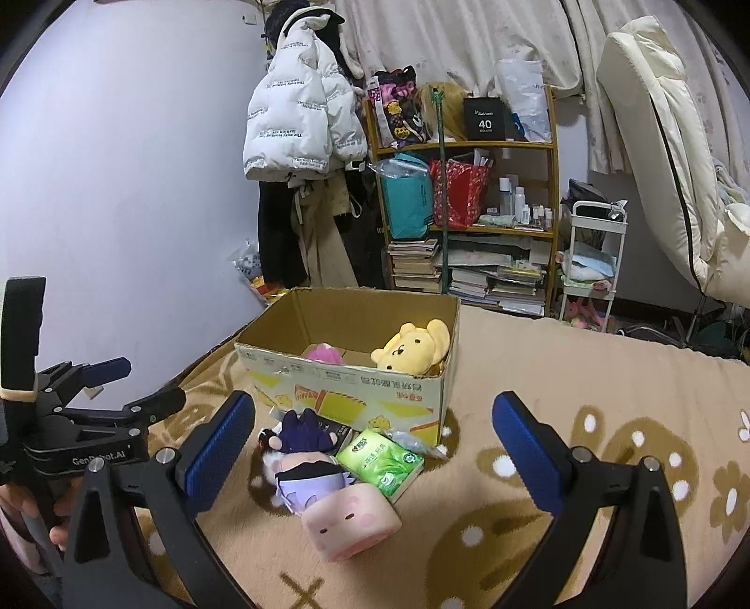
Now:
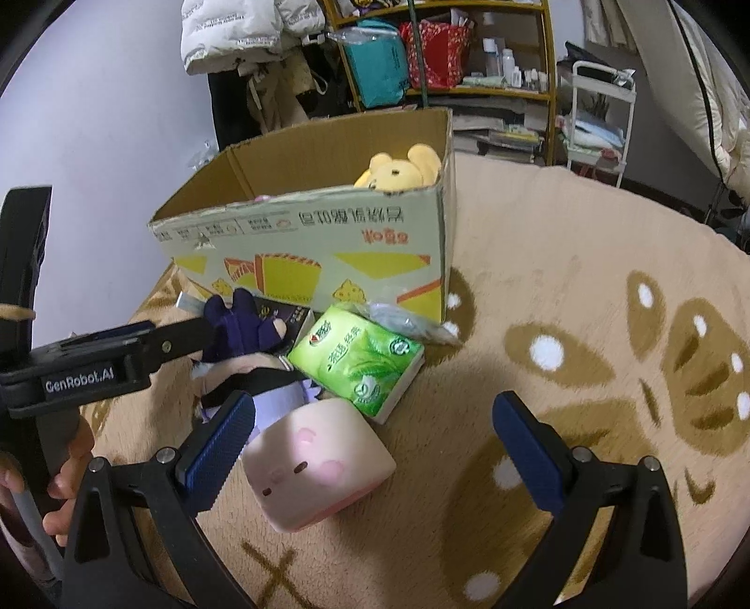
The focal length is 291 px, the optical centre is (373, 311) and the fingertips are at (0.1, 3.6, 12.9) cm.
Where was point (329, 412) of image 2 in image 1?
[367, 489]
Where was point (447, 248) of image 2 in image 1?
[444, 404]
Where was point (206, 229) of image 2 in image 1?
[290, 365]
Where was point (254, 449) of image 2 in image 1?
[318, 506]
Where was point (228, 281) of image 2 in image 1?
[292, 398]
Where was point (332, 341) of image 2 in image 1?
[367, 450]
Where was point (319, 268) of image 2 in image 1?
[365, 406]
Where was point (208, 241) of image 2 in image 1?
[288, 372]
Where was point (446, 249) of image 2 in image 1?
[443, 404]
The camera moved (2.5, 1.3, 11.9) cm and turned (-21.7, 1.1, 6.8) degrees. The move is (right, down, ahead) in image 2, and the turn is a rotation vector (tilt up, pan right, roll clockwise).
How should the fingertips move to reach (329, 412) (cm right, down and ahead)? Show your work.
In image 1: (367, 489)
Lens distortion: too large to triangulate
Estimated depth: about 13.9 cm
Right of the camera: about -2.2 cm
Down from the camera: about 5.1 cm
Offset = (right, down, depth) - fingertips = (-2.2, 5.1, 13.9) - (0.1, 3.6, 12.9) = (-2.3, 1.5, 1.0) cm
Would the fingertips close on that exact spot? maybe
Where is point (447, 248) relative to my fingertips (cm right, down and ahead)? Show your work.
In image 1: (444, 404)
Lens distortion: too large to triangulate
Estimated depth: about 16.1 cm
Right of the camera: about 4.2 cm
Down from the camera: about -3.6 cm
Offset = (right, down, depth) - fingertips = (4.2, -3.6, 16.1) - (0.1, 3.6, 12.9) = (4.1, -7.2, 3.2) cm
Would the fingertips close on that exact spot? no
